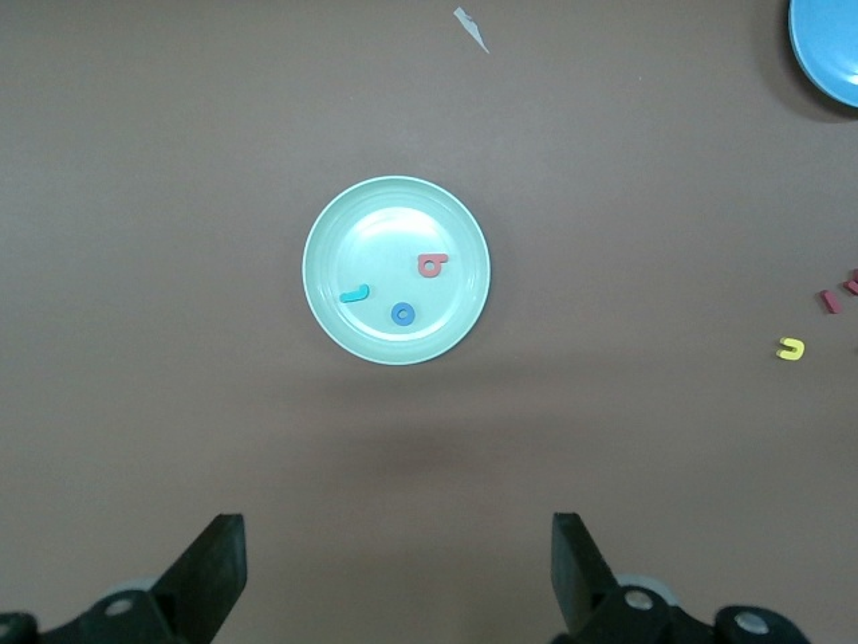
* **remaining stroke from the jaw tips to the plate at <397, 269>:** 0.411 meters
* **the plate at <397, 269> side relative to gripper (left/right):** left
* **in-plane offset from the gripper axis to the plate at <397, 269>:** 0.029 meters to the left and 0.090 meters up
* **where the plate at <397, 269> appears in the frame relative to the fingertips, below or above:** above
